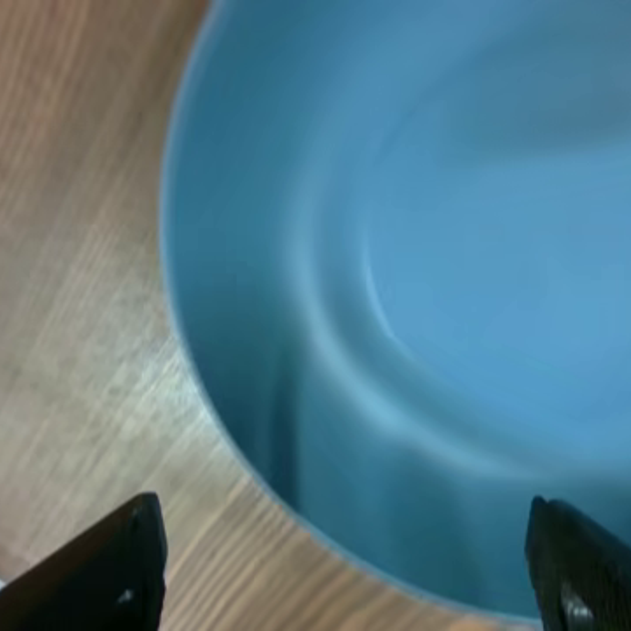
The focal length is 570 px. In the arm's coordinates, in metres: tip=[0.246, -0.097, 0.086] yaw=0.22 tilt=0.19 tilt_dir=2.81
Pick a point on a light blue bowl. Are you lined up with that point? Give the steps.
Light blue bowl: pixel (544, 233)
Spot straight below the gripper: (412, 327)
Offset right in the picture ≈ 0.038 m
Offset up in the picture ≈ 0.032 m
Picture right, in the arm's axes = (cos(yaw), sin(yaw)) = (cos(0.22), sin(0.22)) = (0.976, 0.218)
Picture up, in the arm's axes = (-sin(yaw), cos(yaw)) = (-0.218, 0.976)
Move = offset right × picture right + offset up × picture up = 0.038 × (0.976, 0.218) + 0.032 × (-0.218, 0.976) = (0.030, 0.040) m
Target = tip + move = (0.246, -0.097) + (0.030, 0.040) = (0.276, -0.057) m
Distance to move = √(0.030² + 0.040²) = 0.050 m
Lined up (within 0.02 m)? 0.050 ≥ 0.02, so no
